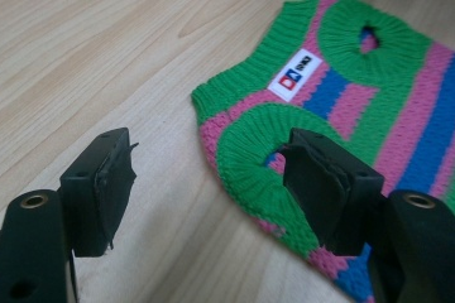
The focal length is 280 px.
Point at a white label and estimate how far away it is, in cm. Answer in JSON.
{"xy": [288, 81], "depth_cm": 15.4}
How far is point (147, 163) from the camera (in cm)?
13.9
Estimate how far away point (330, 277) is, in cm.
11.6
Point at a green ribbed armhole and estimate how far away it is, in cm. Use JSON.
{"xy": [240, 81], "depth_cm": 15.6}
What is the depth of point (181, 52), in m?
0.17
